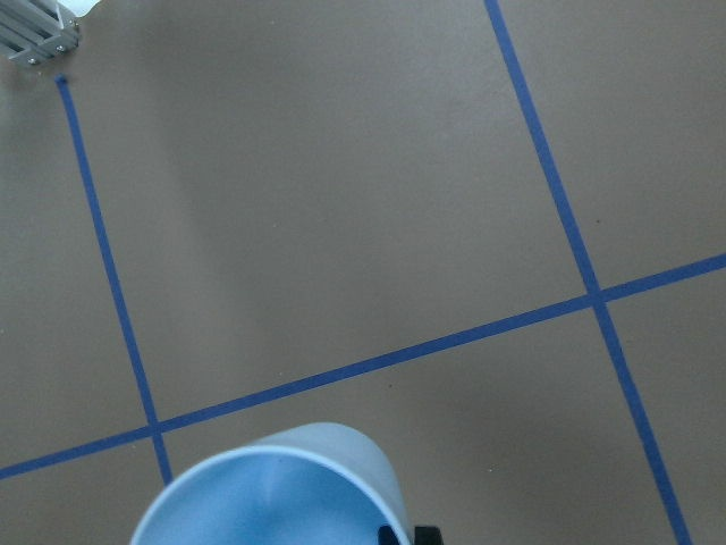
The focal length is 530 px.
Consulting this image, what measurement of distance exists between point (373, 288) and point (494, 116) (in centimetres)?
17.2

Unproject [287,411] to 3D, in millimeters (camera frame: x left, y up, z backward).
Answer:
(63, -119, -447)

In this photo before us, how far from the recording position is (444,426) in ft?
1.382

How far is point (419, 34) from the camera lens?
17.45 inches

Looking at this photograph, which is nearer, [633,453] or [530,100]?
[633,453]

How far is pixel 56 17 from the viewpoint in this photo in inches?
19.50

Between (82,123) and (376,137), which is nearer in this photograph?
(376,137)

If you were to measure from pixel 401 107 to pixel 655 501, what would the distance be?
0.363 meters

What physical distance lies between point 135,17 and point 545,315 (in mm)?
461

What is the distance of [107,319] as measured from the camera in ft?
1.593

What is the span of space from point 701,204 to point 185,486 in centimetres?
39.9

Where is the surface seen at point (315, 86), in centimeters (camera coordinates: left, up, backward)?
(4.0, 16.2, -45.9)

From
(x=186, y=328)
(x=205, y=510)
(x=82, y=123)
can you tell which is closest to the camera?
(x=205, y=510)

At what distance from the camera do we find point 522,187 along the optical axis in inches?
16.52

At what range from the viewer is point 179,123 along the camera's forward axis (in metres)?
0.483

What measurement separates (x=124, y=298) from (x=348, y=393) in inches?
8.92

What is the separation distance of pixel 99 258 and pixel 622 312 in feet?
1.494

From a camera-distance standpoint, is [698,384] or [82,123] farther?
[82,123]

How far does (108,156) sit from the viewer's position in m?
0.496

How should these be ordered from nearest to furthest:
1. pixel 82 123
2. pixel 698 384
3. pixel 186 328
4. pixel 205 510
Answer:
pixel 205 510
pixel 698 384
pixel 186 328
pixel 82 123

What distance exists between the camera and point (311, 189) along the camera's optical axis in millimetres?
455

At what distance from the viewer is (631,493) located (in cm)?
39.1

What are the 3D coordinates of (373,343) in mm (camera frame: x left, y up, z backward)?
(-10, -59, -436)
